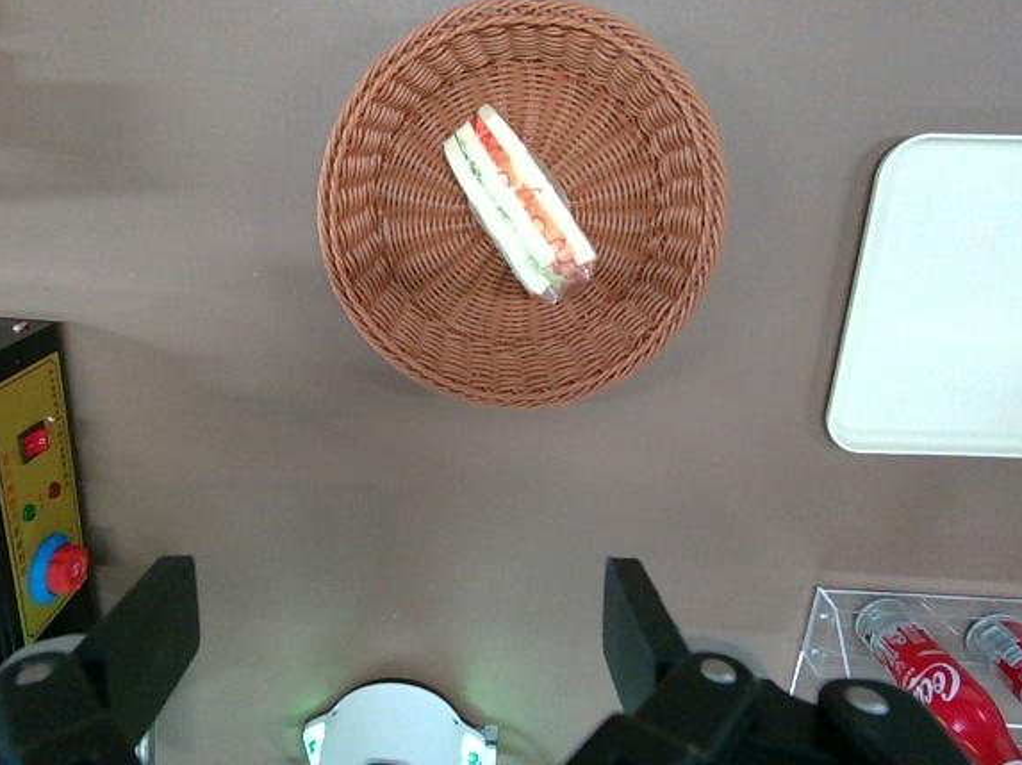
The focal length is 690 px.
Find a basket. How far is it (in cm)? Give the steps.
Location: (598, 100)
Edges: (318, 202), (725, 202)
Size in pixels = 725 - 318 = 407 px
Real size ≈ 28.9 cm
Distance from the camera = focal length · real size / size in pixels = 690 · 28.9 / 407 = 49.0 cm
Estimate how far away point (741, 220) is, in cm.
54.6
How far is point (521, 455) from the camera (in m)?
0.618
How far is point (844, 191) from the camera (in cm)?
53.7
